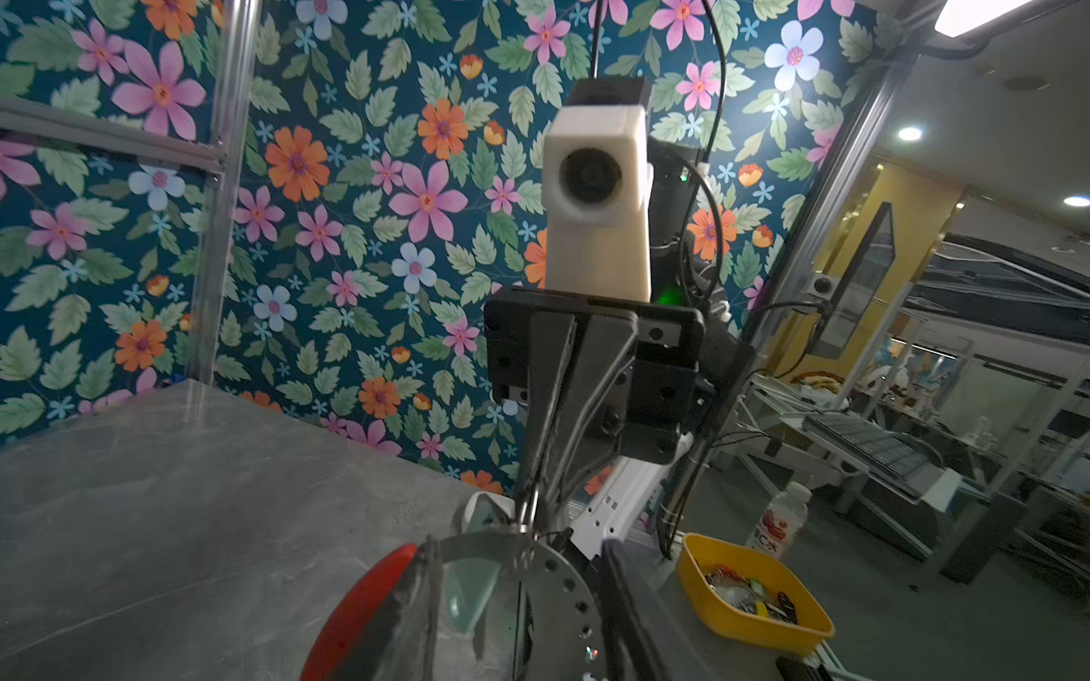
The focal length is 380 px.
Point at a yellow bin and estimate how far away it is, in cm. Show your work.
Location: (732, 622)
Opposite edges: (679, 576), (830, 619)
Apparent span = sqrt((830 - 679)^2 + (619 - 576)^2) = 157 px
Physical span: about 25.7 cm
Distance from the camera = focal length * physical span / apparent span = 380 * 25.7 / 157 = 62.2 cm
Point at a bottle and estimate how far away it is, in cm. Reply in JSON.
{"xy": [781, 521], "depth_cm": 79.1}
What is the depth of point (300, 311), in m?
0.77
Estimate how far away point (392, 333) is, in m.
0.77
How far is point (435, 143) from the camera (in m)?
0.68
